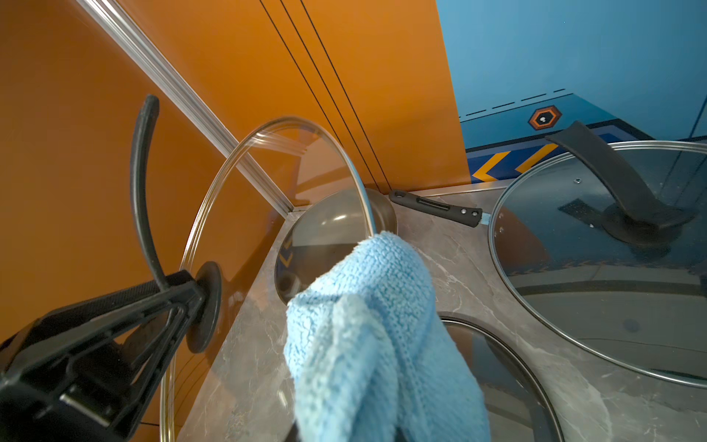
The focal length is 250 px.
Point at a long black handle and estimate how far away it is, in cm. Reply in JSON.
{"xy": [467, 215], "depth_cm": 42.7}
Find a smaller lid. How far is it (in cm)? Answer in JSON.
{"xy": [521, 413], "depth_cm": 31.7}
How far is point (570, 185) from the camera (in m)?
0.401
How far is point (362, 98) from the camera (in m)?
0.527
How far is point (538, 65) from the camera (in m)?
0.393
